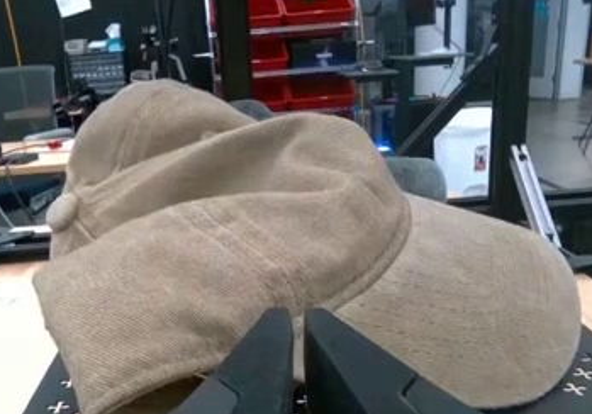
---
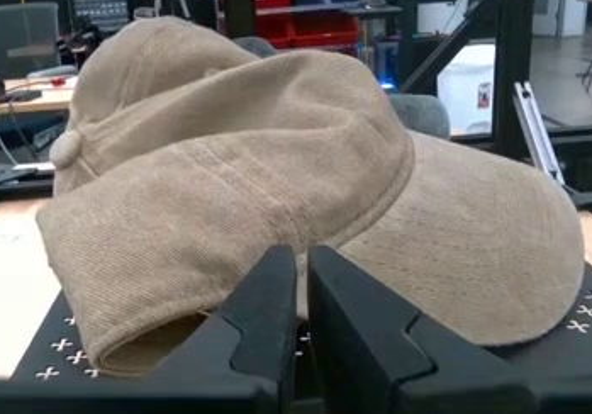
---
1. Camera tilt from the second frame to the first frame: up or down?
up
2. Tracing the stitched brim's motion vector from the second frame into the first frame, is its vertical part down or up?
down
